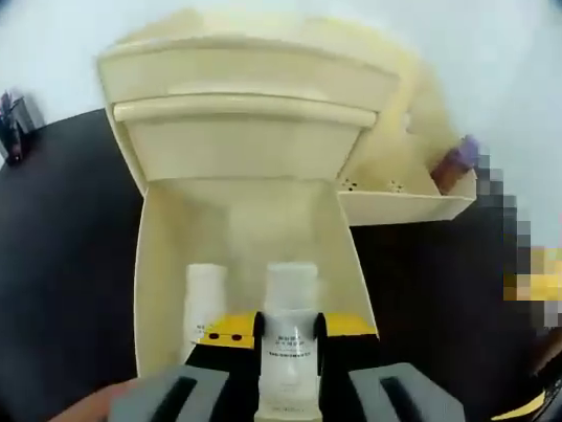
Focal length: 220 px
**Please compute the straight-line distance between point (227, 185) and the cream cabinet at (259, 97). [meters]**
0.064

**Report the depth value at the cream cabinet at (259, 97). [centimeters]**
8.5

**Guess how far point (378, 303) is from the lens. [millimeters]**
165

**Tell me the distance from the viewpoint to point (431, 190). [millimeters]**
208

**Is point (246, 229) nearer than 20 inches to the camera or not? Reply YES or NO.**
YES.

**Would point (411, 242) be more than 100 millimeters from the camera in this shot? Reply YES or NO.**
YES.

